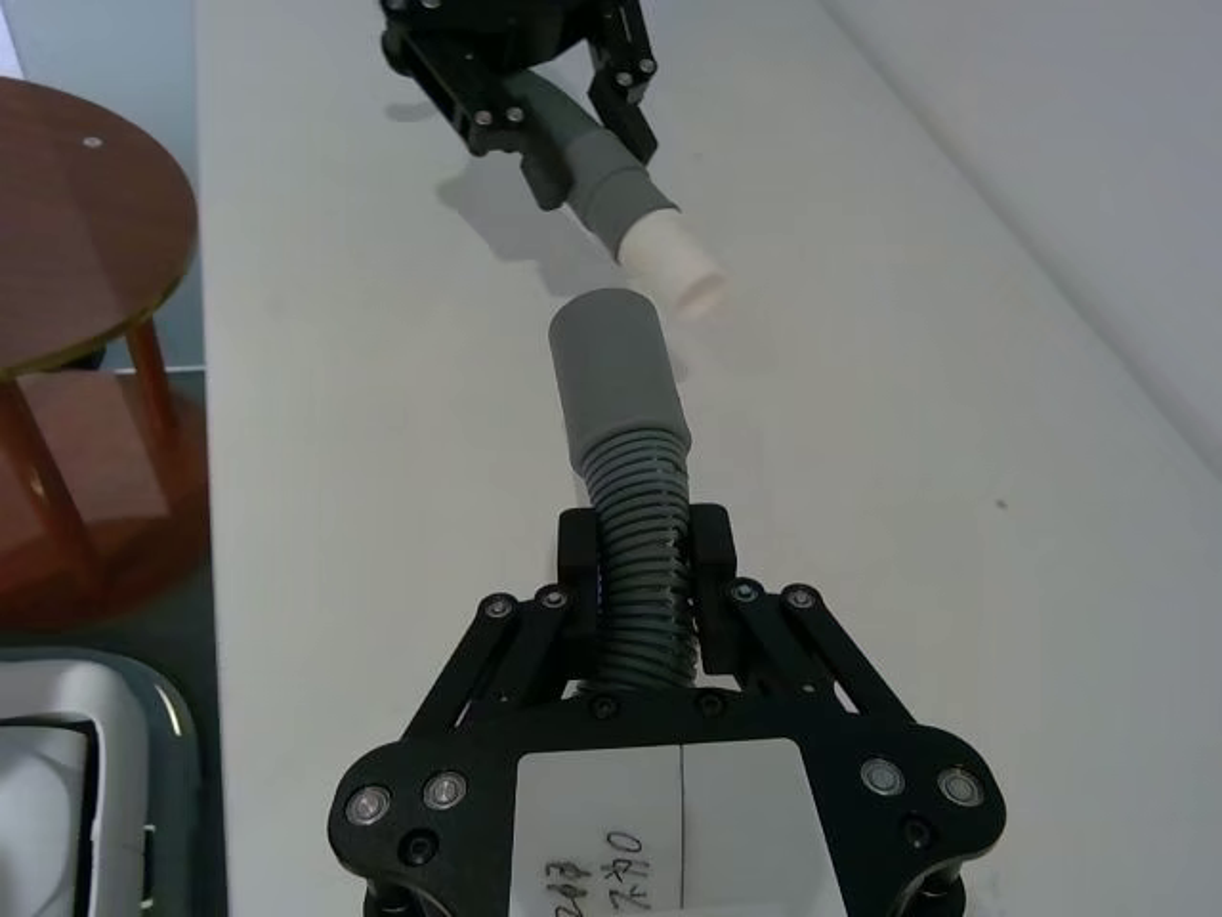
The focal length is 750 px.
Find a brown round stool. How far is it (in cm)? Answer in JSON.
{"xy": [104, 453], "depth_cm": 104.5}
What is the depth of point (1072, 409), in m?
0.414
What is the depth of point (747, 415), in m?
0.394
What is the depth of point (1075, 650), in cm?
31.9
